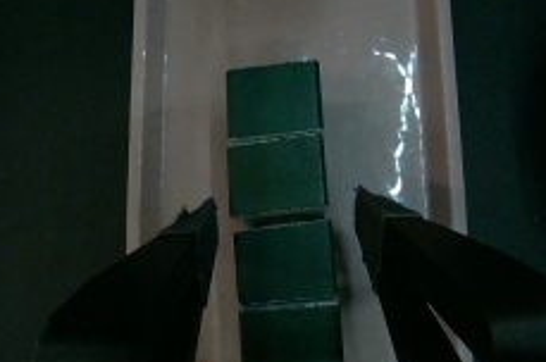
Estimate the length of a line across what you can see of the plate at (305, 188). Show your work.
True size ≈ 16.4 cm
Edges: (129, 188), (461, 188)
Size in pixels = 461 − 129 = 332 px
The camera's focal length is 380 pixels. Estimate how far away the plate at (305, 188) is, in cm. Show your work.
Distance = focal length × true size ÷ size in pixels = 380 × 16.4 ÷ 332 = 18.8 cm
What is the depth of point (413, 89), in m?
0.20
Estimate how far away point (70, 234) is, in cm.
19.7
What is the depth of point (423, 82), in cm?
19.5
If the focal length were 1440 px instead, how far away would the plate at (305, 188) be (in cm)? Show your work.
Distance = focal length × true size ÷ size in pixels = 1440 × 16.4 ÷ 332 = 71.1 cm
